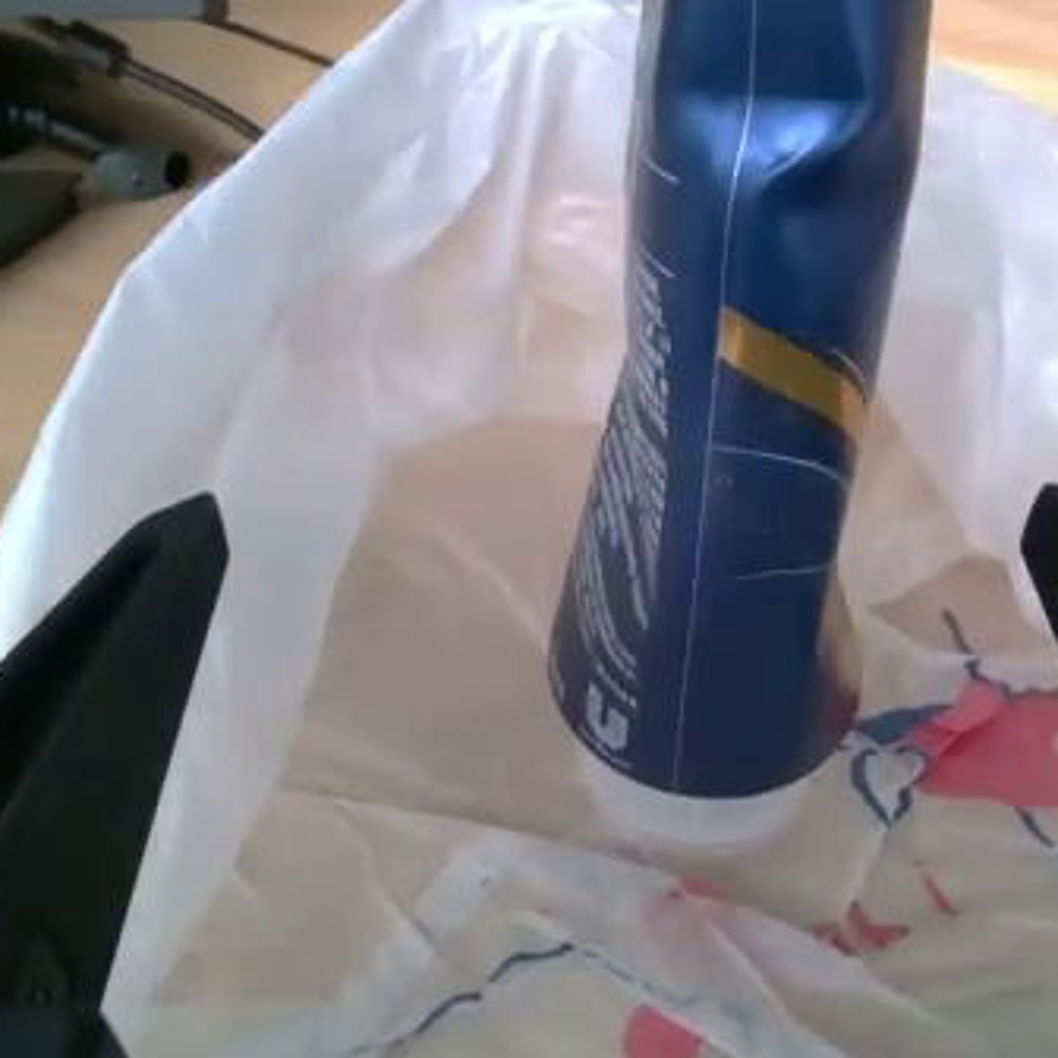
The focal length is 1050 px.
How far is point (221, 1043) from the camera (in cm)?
16.7
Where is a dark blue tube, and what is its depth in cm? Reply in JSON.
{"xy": [703, 672], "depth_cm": 15.1}
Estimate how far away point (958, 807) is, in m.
0.203
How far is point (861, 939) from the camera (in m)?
0.183
